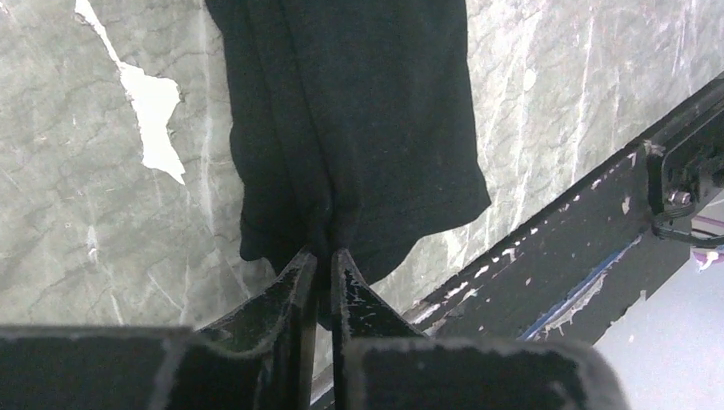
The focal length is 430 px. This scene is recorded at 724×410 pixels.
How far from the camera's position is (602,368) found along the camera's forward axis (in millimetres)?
34

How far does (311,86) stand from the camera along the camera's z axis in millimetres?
149

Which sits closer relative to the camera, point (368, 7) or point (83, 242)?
point (83, 242)

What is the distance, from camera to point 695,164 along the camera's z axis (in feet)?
1.02

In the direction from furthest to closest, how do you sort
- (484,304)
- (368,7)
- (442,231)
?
(484,304), (442,231), (368,7)

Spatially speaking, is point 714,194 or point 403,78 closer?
point 403,78

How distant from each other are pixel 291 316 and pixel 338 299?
1.3 cm

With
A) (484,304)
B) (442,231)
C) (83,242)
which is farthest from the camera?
(484,304)

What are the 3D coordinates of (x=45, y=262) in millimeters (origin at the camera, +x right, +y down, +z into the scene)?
(-95, 17, 124)

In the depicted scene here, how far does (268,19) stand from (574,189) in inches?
8.26

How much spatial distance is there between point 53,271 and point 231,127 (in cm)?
7.0

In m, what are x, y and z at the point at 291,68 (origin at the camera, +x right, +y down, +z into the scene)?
(-0.024, -0.047, 0.147)

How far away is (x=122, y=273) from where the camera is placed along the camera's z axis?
13.6 cm

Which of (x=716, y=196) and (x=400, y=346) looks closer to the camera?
(x=400, y=346)

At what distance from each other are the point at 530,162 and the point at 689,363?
0.33 m

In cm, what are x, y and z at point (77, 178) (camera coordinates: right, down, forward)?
(-8.5, -0.8, 12.4)

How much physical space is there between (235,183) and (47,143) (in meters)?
0.06

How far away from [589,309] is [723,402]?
353 mm

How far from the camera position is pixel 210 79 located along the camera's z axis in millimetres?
139

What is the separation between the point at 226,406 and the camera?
0.156 ft

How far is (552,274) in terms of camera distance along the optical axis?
26.6 centimetres

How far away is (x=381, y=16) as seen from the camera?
0.526 ft

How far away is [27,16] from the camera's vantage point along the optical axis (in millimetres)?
110
